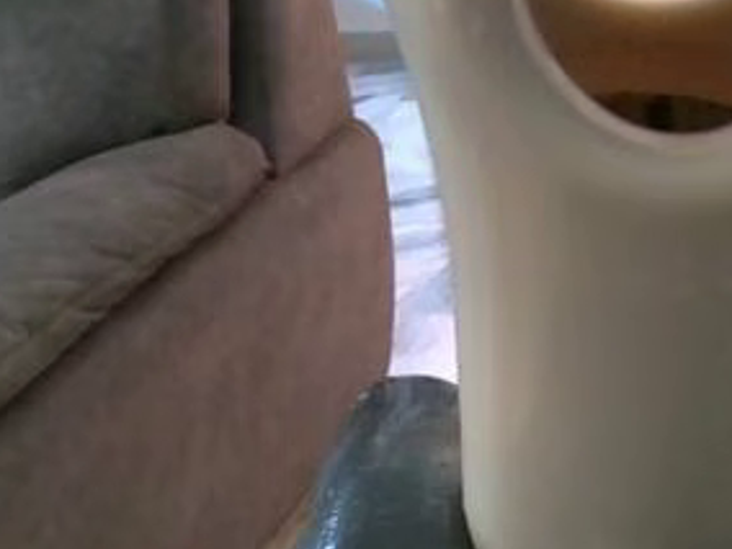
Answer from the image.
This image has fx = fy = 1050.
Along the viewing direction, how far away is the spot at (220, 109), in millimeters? 1111 millimeters
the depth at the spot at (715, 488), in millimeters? 60 millimeters
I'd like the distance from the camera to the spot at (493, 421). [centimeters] 6.3 centimeters
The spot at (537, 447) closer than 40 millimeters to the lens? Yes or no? No
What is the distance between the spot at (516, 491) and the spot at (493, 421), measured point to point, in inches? 0.2 inches
